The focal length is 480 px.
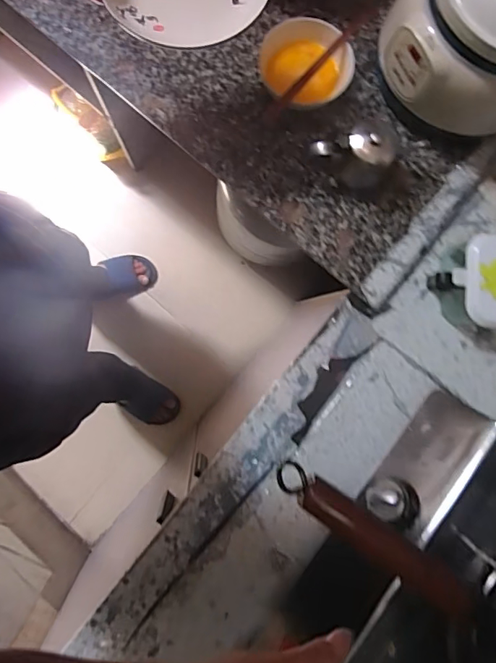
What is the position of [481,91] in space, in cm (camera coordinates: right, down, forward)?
(28.2, -29.2, 55.8)

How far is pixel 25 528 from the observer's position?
1266 millimetres

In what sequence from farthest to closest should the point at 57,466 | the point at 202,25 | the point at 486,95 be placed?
the point at 57,466
the point at 486,95
the point at 202,25

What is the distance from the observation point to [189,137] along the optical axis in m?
0.652

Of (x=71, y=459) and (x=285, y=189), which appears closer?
(x=285, y=189)

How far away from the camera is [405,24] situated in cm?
53.4

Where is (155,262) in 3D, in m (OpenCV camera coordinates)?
(-0.279, -0.217, 1.419)

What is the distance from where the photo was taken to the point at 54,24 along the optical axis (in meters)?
0.628

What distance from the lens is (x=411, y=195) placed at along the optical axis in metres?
0.678

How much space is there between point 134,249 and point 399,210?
93.9 centimetres

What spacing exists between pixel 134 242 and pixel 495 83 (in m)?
1.093

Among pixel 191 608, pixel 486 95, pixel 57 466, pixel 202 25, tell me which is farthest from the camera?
pixel 57 466

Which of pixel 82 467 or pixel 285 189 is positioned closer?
pixel 285 189

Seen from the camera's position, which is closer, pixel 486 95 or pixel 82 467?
pixel 486 95

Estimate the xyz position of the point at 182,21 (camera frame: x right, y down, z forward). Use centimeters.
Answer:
(-6.8, -32.3, 44.7)

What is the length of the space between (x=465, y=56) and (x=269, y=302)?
36.23 inches

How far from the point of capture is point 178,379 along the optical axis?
1.372m

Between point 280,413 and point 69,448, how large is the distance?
2.952 ft

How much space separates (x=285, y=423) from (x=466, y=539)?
0.229 metres

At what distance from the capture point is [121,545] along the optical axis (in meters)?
1.355

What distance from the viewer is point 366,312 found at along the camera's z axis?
2.275 ft

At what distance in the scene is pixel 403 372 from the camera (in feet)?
2.208

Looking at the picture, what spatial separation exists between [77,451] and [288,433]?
887 mm
